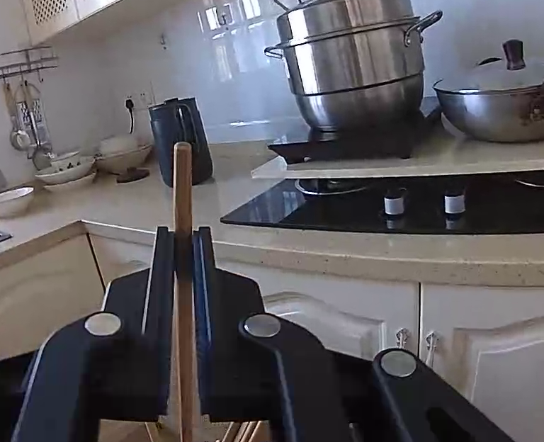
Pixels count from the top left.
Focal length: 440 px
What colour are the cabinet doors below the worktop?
The cabinet doors are white or off-white.
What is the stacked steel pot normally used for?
Steaming food.
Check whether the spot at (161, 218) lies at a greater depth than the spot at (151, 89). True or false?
false
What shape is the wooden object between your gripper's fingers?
It is a long, thin, straight stick.
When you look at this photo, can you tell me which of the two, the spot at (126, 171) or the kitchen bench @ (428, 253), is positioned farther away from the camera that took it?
the spot at (126, 171)
